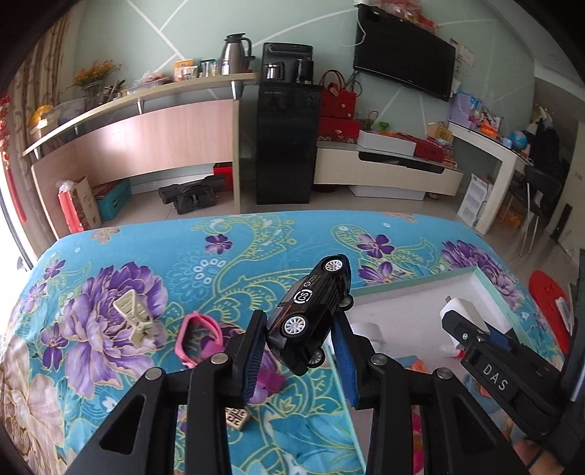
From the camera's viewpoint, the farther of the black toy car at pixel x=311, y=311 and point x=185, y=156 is point x=185, y=156.
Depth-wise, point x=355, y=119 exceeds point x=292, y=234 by 0.98 meters.
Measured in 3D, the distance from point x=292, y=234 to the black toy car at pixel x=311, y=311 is 0.25 meters.
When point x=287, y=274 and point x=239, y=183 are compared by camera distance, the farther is point x=239, y=183.
